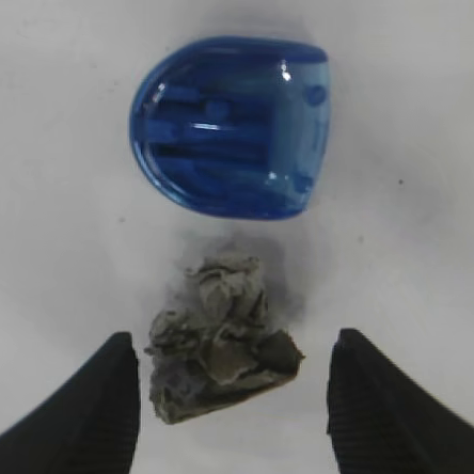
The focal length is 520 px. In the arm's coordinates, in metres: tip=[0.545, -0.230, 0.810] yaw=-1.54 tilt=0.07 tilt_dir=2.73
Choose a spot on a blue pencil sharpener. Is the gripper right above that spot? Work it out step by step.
Blue pencil sharpener: pixel (231, 125)
Spot straight below the gripper: (231, 346)
Offset right in the picture ≈ 0.000 m
Offset up in the picture ≈ 0.049 m
Picture right, in the arm's axes = (cos(yaw), sin(yaw)) = (cos(-1.54), sin(-1.54)) = (0.031, -1.000)
Picture up, in the arm's axes = (-sin(yaw), cos(yaw)) = (1.000, 0.031)
Move = offset right × picture right + offset up × picture up = 0.000 × (0.031, -1.000) + 0.049 × (1.000, 0.031) = (0.049, 0.002) m
New position = tip + move = (0.545, -0.230) + (0.049, 0.002) = (0.594, -0.228) m
Distance to move = √(0.049² + 0.002²) = 0.049 m
Lined up (within 0.02 m)? 0.049 ≥ 0.02, so no
